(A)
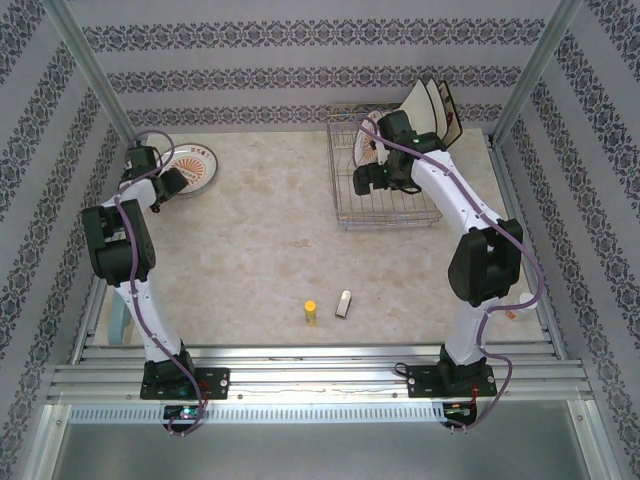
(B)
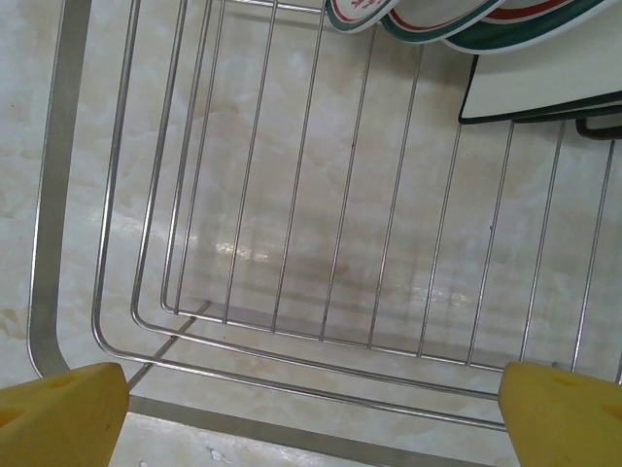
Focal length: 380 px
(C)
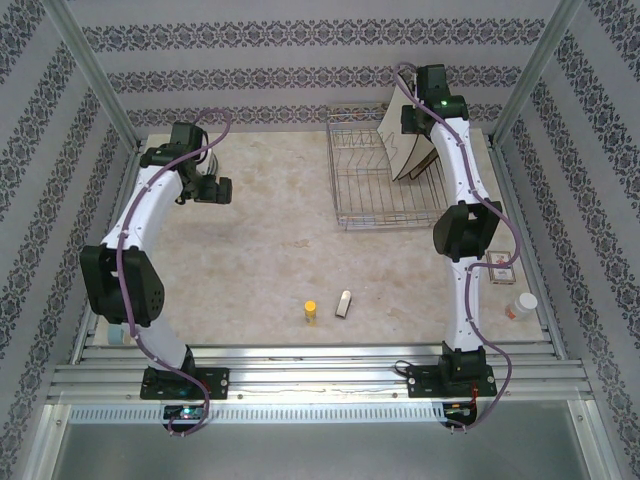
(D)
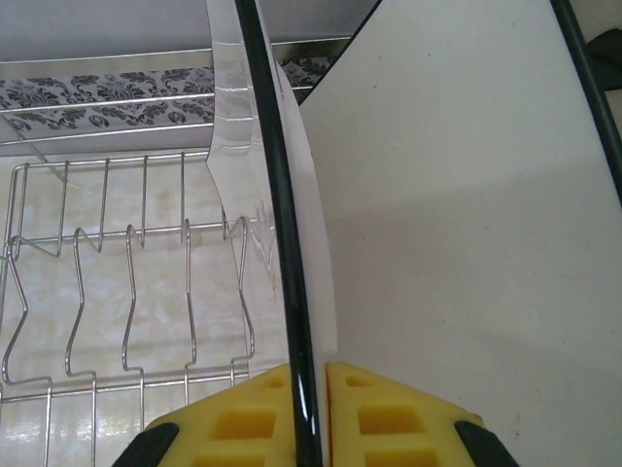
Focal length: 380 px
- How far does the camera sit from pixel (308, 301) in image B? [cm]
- 25.6 centimetres
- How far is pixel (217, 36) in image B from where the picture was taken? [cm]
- 25.4 centimetres
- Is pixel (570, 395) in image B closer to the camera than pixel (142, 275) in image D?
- yes
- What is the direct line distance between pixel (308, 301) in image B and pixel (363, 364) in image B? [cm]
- 5.6 centimetres
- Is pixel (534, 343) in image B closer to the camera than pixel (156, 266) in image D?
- yes
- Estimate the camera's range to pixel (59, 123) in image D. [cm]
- 28.7 centimetres
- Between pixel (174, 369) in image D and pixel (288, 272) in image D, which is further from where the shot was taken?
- pixel (174, 369) in image D
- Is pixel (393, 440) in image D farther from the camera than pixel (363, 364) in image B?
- no
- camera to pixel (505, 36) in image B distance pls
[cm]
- 17.2 centimetres
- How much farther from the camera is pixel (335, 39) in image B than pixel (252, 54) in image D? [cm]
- 18.0 centimetres
